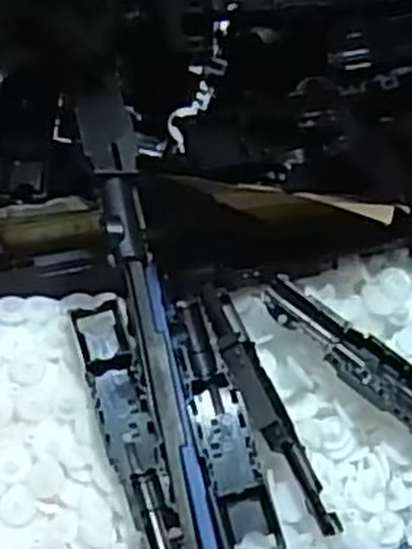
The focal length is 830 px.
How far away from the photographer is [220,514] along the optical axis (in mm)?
329

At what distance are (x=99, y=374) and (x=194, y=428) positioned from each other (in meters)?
0.05

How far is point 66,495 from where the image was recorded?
0.34 meters

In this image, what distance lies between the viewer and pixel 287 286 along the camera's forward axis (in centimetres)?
38.0

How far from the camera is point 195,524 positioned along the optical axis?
33.2 cm

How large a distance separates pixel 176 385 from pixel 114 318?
4.4 cm

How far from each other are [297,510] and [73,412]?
0.10 metres

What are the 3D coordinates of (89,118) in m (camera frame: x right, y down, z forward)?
(-0.048, -0.064, 0.349)

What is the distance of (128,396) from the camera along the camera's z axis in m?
0.36

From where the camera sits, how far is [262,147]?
14.45 inches

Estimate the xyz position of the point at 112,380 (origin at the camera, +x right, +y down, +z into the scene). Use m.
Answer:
(-0.040, 0.047, 0.363)

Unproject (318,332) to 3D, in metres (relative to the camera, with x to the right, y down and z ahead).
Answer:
(0.050, 0.026, 0.372)

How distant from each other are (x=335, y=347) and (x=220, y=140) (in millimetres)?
104

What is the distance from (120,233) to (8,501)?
12.2 cm

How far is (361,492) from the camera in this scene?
35.8cm

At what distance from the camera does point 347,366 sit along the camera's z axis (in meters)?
0.37

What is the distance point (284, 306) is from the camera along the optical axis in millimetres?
377

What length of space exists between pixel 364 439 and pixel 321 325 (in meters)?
0.06
